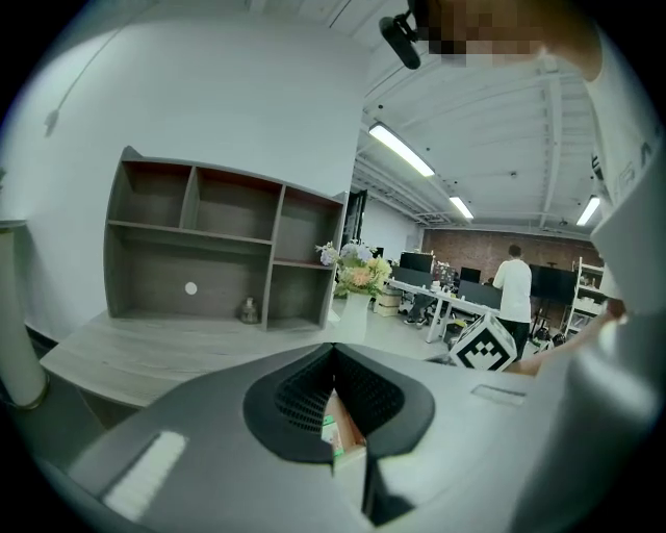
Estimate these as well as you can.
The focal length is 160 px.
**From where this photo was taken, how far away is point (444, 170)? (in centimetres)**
227.7 cm from the camera.

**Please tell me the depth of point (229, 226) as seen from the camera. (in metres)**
The depth is 0.532 m.

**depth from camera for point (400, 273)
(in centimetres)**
The depth is 271.0 cm.

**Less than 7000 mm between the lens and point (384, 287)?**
yes

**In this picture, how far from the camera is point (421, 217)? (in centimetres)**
463.3 cm from the camera.

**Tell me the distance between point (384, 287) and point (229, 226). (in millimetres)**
Estimated: 3026 mm.

